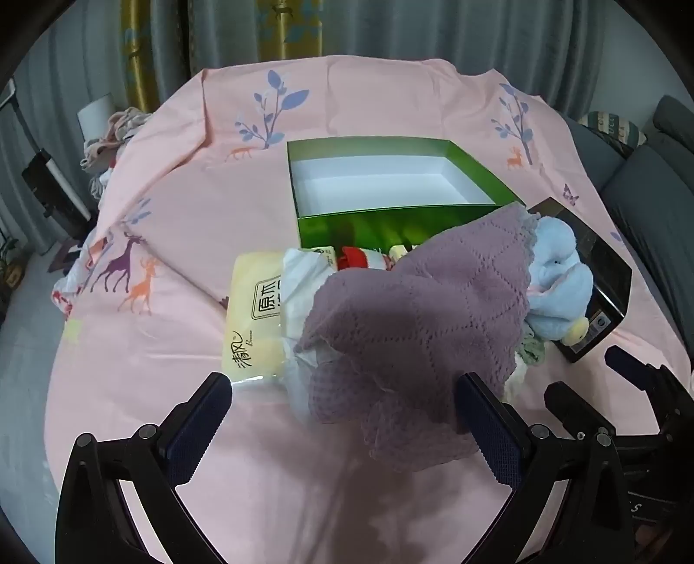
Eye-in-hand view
I'd like the distance from the camera to the spot at pixel column 382, row 390. about 4.5 inches
What is the distance between the camera and the spot at pixel column 201, row 301? about 9.1 inches
Is the spot at pixel column 176, row 205 nearer the camera than the spot at pixel column 325, row 483 is? Answer yes or no. no
What's the depth to the spot at pixel column 315, row 172? about 14.8 inches
Along the viewing direction, how far away is the spot at pixel column 352, row 124? about 18.7 inches
Between the spot at pixel column 176, row 205 and the spot at pixel column 325, row 483, what's the distance? about 16.5 inches
